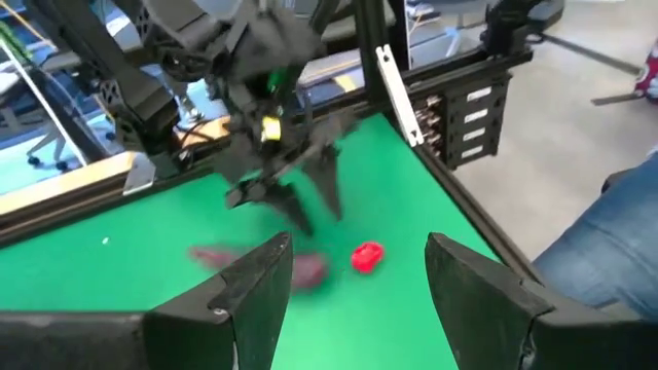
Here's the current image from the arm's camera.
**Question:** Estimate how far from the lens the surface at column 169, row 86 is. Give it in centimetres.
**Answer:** 48.2cm.

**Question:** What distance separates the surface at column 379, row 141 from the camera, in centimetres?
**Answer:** 50.6cm.

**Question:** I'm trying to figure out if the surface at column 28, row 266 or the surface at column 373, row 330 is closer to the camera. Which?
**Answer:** The surface at column 373, row 330.

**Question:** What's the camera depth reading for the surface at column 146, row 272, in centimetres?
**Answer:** 42.9cm.

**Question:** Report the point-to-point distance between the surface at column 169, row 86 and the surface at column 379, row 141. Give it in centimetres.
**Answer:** 32.0cm.

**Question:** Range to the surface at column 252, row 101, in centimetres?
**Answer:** 34.4cm.

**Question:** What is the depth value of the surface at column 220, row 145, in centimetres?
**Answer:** 56.2cm.

